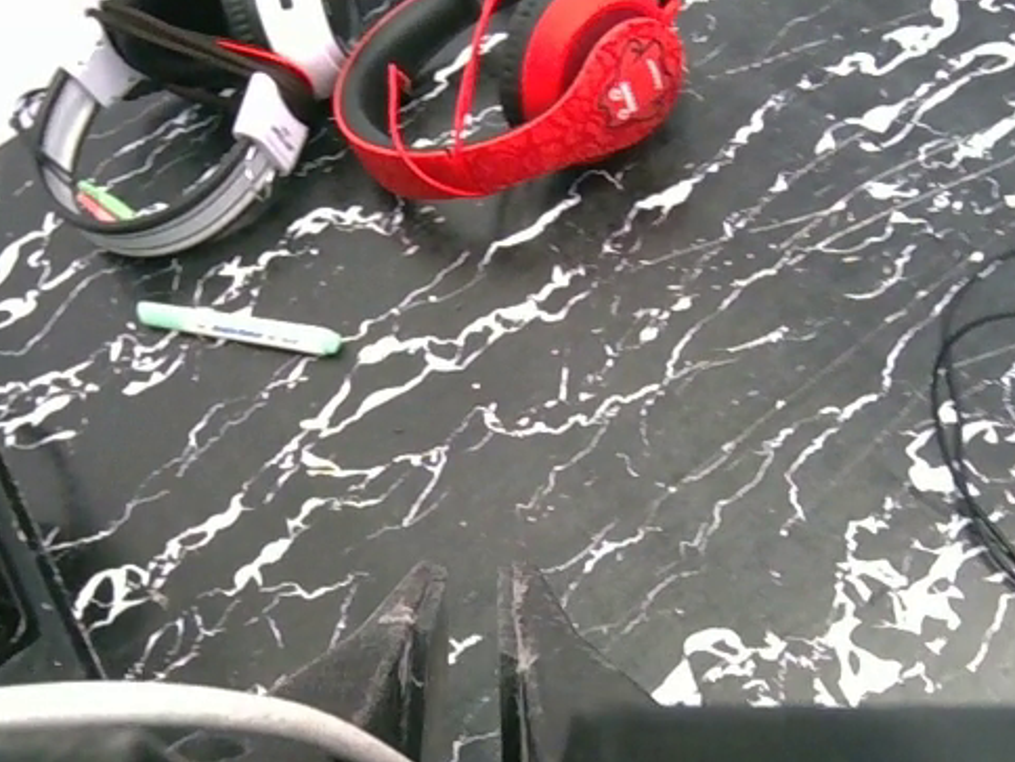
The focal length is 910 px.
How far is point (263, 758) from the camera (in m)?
0.07
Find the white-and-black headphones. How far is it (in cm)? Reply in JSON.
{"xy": [214, 24], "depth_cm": 51.4}
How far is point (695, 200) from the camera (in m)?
0.45
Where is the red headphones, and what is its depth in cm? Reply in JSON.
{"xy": [590, 64], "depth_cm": 40.7}
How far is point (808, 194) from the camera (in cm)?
43.3
